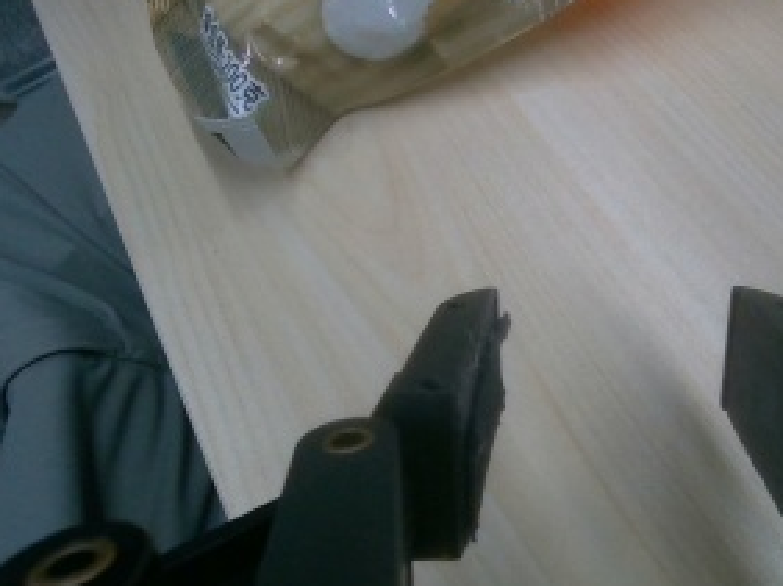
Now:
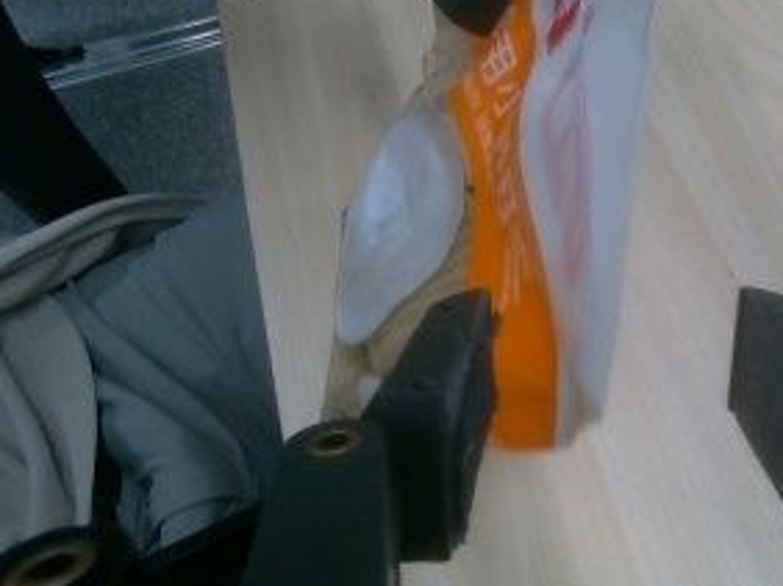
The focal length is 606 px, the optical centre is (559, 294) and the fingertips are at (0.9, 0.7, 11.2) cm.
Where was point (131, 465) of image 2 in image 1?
out of view
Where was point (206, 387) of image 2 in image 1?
[62, 267]
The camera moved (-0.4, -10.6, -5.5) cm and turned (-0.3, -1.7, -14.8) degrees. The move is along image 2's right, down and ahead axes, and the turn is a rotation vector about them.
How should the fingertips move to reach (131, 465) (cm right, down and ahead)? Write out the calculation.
Match in image 1: out of view, so can't triangulate
Depth ≈ 25.3 cm
Right of the camera ≈ -18.1 cm
Down from the camera ≈ 7.2 cm
Offset = (right, down, depth) − fingertips = (-18.1, 7.2, 25.3) − (0.9, 0.7, 11.2) = (-19.0, 6.5, 14.1) cm
If I closed now, would that point be between the fingertips? no
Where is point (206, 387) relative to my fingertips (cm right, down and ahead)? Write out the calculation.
Match in image 1: (62, 267)
Lens distortion: small
With the camera's turn undone = (62, 267) rotated by (0.3, 1.7, 14.8) degrees = (114, 144)
Shift in y = 144 − 387 = -243 px
Pixels from centre = 144 − 294 = -150 px
Depth = (focal length × move down − pixels from centre × move ahead) / shift = (606 × (-10.6) − (-150) × (-5.5)) / (-243) = (-6423.6 − 825) / (-243) = -7248.6 / (-243) = 29.8 cm
Right of the camera = (x − centre x) × depth / focal length = (206 − 559) × 29.8 / 606 = -17.4 cm
Down from the camera = (y − centre y) × depth / focal length = (387 − 294) × 29.8 / 606 = 4.6 cm
Offset = (right, down, depth) − fingertips = (-17.4, 4.6, 29.8) − (0.9, 0.7, 11.2) = (-18.3, 3.9, 18.6) cm
If I closed now, would that point be between the fingertips? no
